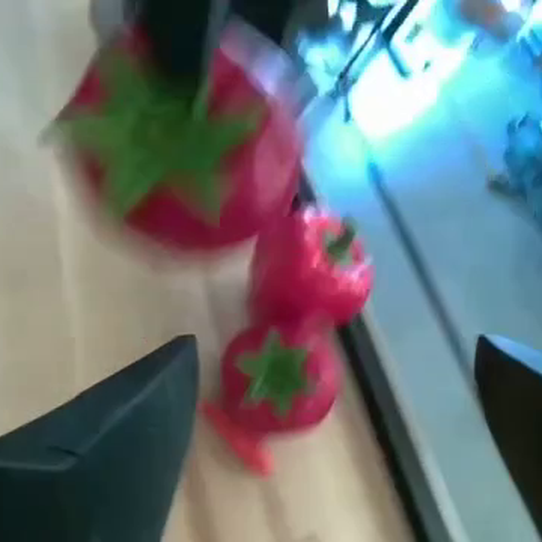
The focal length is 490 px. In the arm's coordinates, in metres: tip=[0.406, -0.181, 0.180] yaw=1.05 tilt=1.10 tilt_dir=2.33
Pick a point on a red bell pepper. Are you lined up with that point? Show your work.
Red bell pepper: pixel (310, 261)
Where the gripper would land if lowered vertically: (129, 516)
Error right in the image ≈ 0.060 m
Error up in the image ≈ 0.135 m
Image right, in the arm's axes = (cos(yaw), sin(yaw)) = (cos(1.05), sin(1.05)) = (0.498, 0.867)
Image up, in the arm's axes = (-sin(yaw), cos(yaw)) = (-0.867, 0.498)
Move = error right × image right + error up × image up = 0.060 × (0.498, 0.867) + 0.135 × (-0.867, 0.498) = (-0.087, 0.119) m
Goal = tip + move = (0.406, -0.181) + (-0.087, 0.119) = (0.319, -0.062) m
Length of the move = √((-0.087)² + 0.119²) = 0.147 m
Lined up (within 0.02 m)? 0.147 ≥ 0.02, so no
